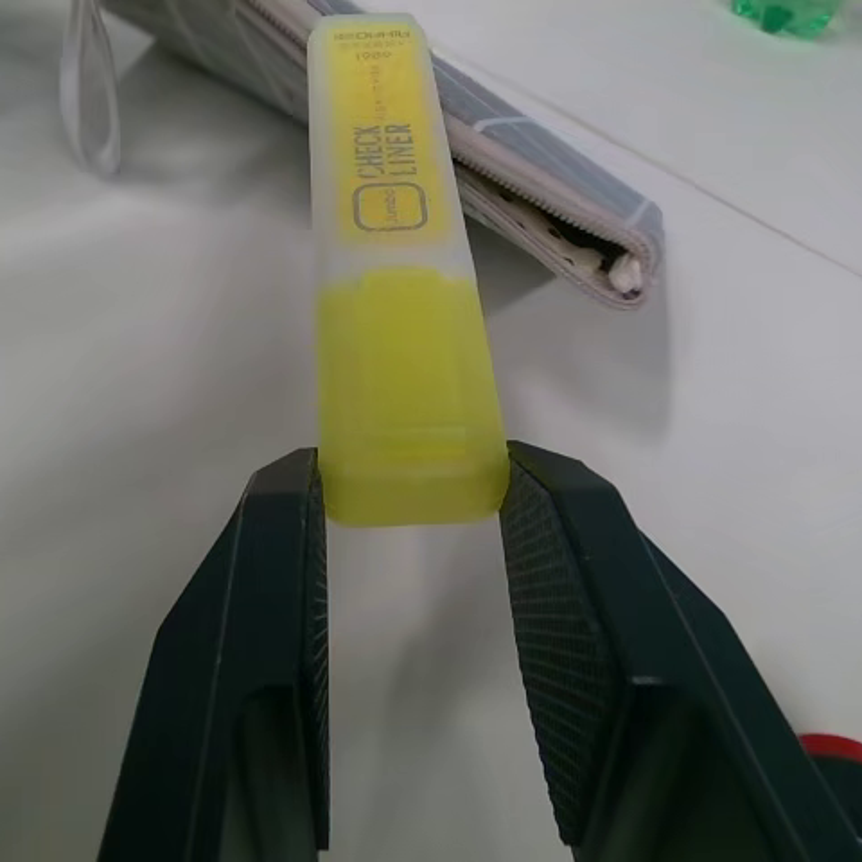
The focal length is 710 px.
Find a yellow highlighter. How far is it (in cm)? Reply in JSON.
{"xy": [412, 439], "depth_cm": 8.9}
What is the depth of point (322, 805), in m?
0.068
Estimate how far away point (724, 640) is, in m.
0.061
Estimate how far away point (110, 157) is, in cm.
20.4
